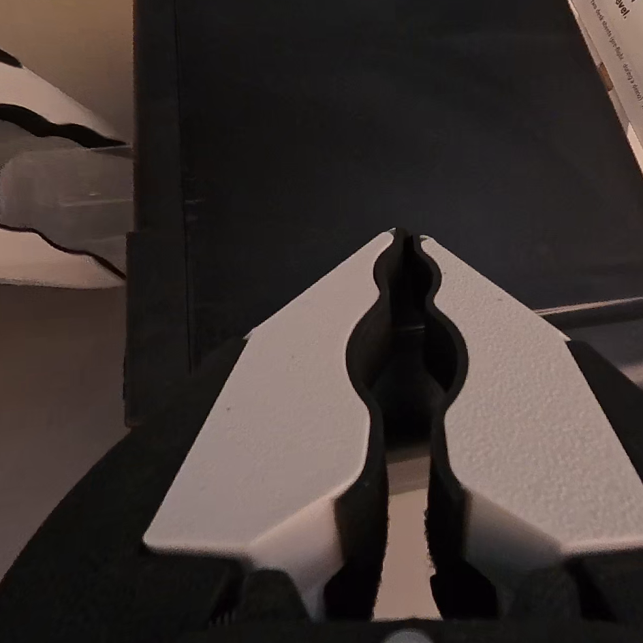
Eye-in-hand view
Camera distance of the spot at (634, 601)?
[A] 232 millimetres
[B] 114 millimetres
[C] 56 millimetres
C

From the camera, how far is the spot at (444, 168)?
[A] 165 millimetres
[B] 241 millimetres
A

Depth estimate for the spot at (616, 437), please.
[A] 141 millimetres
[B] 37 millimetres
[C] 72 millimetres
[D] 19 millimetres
C

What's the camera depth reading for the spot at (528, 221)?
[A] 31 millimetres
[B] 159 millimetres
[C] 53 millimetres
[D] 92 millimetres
B

